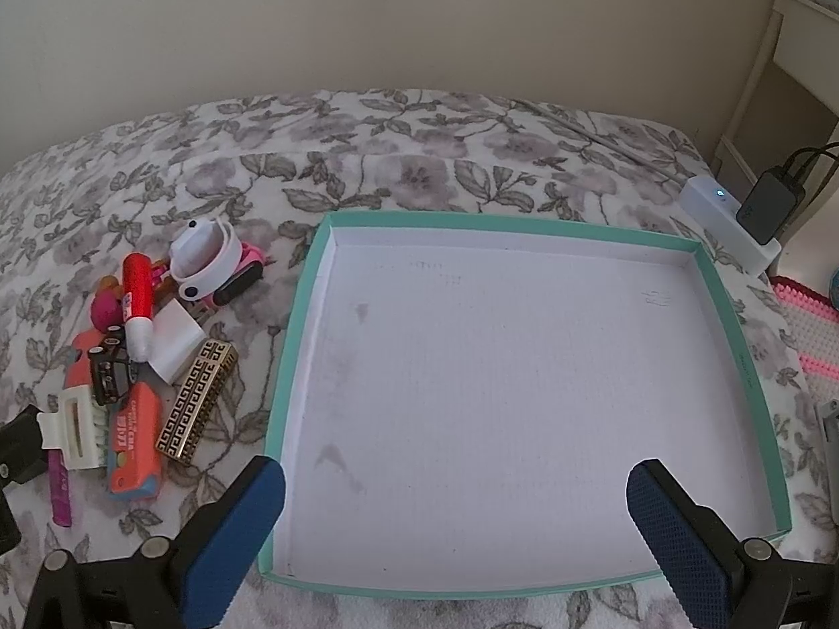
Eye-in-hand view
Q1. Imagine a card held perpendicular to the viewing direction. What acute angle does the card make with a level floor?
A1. 35°

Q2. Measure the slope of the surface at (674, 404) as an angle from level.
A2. 0°

